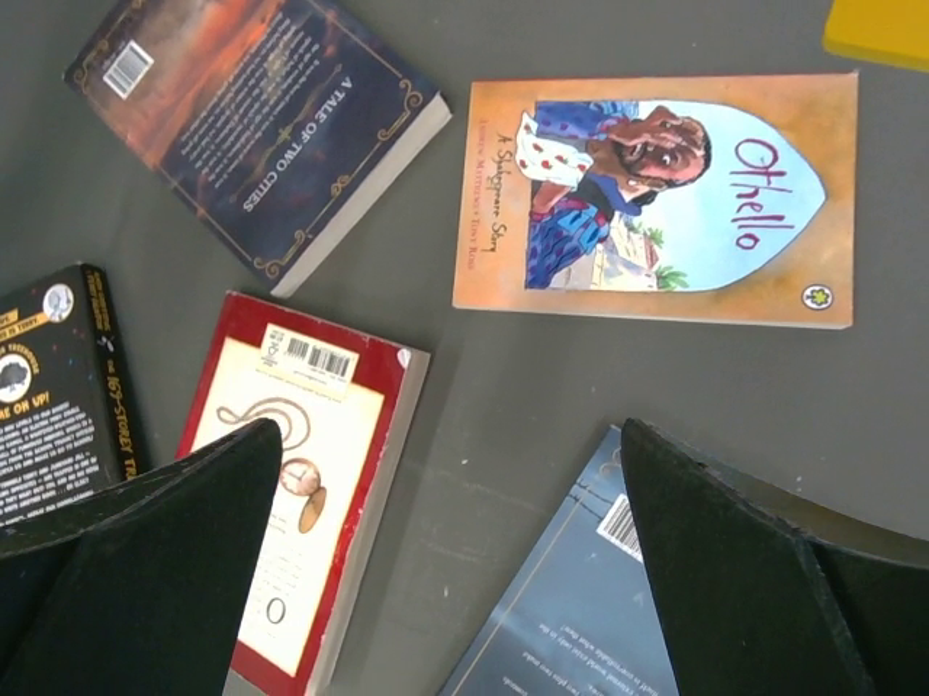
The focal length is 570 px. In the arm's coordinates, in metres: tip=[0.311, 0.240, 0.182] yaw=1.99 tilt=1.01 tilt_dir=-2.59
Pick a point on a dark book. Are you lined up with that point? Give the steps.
Dark book: at (73, 441)
Going straight down, the gripper lands at: (515, 427)
Gap right in the picture ≈ -0.264 m
Gap up in the picture ≈ -0.009 m
Picture right, in the arm's axes = (cos(yaw), sin(yaw)) = (cos(1.99), sin(1.99)) = (-0.407, 0.913)
Picture up, in the arm's axes = (-sin(yaw), cos(yaw)) = (-0.913, -0.407)
Move = gap right × picture right + gap up × picture up = -0.264 × (-0.407, 0.913) + (-0.009) × (-0.913, -0.407) = (0.116, -0.237) m
Target = tip + move = (0.311, 0.240) + (0.116, -0.237) = (0.427, 0.003) m
Distance to move = √(0.116² + (-0.237)²) = 0.264 m
Lined up (within 0.02 m)? 0.264 ≥ 0.02, so no
